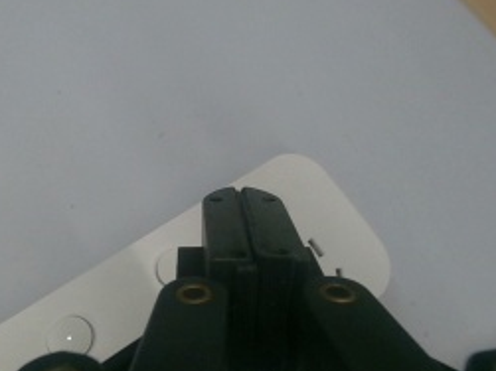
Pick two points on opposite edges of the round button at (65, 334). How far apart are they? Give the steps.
True size ≈ 1.5 cm
Edge pixels: (48, 334), (93, 334)
Apparent size = 93 − 48 = 45 px
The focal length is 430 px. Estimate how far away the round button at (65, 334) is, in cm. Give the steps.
Depth = focal length × true size ÷ apparent size = 430 × 1.5 ÷ 45 = 14.3 cm
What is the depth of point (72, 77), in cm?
21.5
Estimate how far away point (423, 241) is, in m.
0.212
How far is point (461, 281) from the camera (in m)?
0.207
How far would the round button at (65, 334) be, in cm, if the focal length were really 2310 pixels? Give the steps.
Depth = focal length × true size ÷ apparent size = 2310 × 1.5 ÷ 45 = 77.0 cm
